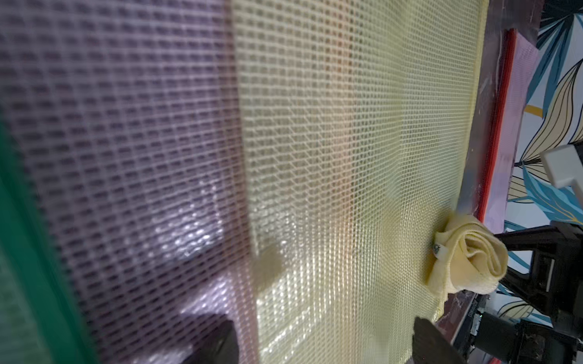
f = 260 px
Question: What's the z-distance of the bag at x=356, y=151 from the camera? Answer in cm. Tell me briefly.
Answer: About 12.5 centimeters from the camera.

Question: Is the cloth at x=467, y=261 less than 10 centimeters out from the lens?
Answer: no

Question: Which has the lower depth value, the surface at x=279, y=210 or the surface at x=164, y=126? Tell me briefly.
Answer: The surface at x=164, y=126, it seems.

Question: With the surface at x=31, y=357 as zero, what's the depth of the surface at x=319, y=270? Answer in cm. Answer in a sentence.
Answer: It's 6.3 centimeters deeper.

